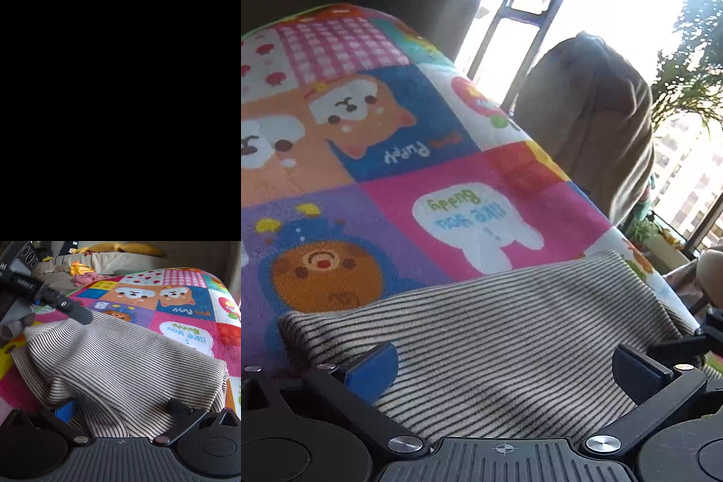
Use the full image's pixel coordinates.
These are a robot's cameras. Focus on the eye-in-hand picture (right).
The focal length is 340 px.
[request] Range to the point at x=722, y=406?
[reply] 0.059 m.
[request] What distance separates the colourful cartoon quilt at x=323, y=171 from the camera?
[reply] 0.319 m.
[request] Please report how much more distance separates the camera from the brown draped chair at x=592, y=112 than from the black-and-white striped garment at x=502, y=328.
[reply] 0.907 m.
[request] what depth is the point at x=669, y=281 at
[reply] 1.364 m.
